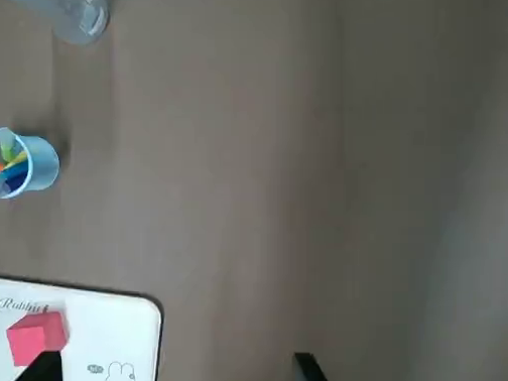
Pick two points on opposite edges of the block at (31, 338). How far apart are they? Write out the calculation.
Actual size ~ 8.1 cm
Endpoints: (10, 344), (64, 330)
Apparent size = sqrt((64 - 10)**2 + (344 - 330)**2) = 56 px
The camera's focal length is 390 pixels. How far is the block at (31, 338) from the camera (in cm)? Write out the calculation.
Depth = focal length * actual size / apparent size = 390 * 8.1 / 56 = 56.4 cm
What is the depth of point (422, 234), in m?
0.59
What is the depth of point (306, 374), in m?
0.12
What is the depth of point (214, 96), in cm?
57.0
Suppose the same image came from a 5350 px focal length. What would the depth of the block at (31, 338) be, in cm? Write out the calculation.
Depth = focal length * actual size / apparent size = 5350 * 8.1 / 56 = 773.8 cm
